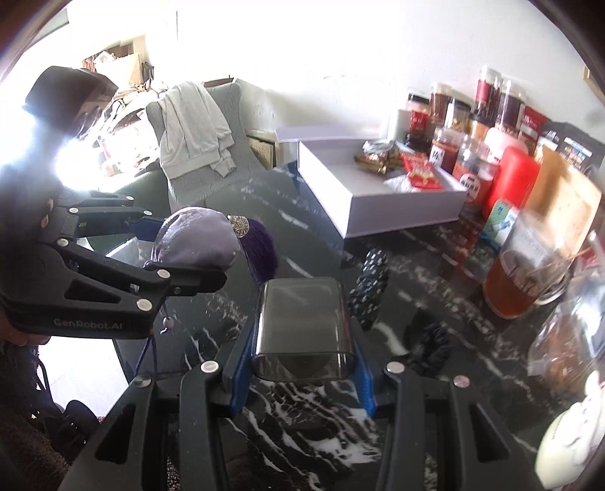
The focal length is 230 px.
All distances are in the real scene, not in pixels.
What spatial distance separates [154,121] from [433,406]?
3.523 ft

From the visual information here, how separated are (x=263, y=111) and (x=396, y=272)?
1.047 m

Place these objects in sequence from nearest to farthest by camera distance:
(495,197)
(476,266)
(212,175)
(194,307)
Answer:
1. (194,307)
2. (476,266)
3. (495,197)
4. (212,175)

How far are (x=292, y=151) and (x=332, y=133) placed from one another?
0.383 metres

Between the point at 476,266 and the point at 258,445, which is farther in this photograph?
the point at 476,266

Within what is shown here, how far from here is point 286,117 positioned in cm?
87.0

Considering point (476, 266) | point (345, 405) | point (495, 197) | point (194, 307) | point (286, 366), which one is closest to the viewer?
point (286, 366)

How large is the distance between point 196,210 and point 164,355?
0.142 metres

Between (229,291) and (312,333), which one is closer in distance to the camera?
(312,333)

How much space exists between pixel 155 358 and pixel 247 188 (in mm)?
312

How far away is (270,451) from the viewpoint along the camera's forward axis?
12.9 centimetres

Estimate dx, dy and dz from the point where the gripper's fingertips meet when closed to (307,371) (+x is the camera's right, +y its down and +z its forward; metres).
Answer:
(0.002, 0.009, -0.041)

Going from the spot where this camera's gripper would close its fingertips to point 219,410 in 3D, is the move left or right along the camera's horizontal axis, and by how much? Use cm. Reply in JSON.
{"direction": "left", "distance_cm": 2.8}

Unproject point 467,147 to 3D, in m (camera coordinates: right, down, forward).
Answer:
(0.321, -0.219, 0.322)

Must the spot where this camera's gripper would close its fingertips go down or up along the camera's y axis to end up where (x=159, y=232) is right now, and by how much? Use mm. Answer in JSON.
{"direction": "up", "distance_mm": 57}

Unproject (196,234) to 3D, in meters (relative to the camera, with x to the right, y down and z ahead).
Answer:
(-0.065, -0.017, 0.135)

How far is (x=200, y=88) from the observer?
2.441 feet

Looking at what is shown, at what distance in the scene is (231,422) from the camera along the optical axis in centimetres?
14.4

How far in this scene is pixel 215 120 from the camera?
2.739 feet

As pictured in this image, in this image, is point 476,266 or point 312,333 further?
point 476,266

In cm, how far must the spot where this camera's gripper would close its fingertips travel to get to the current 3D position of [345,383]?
8.4

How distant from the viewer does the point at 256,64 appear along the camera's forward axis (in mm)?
781

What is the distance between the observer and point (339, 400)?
16.0 cm

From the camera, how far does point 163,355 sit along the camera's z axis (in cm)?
18.0

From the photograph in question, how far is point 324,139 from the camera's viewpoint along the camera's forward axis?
16.30 inches

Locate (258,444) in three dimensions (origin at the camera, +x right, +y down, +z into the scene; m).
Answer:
(-0.032, 0.138, 0.133)

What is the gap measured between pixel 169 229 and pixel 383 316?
201 mm
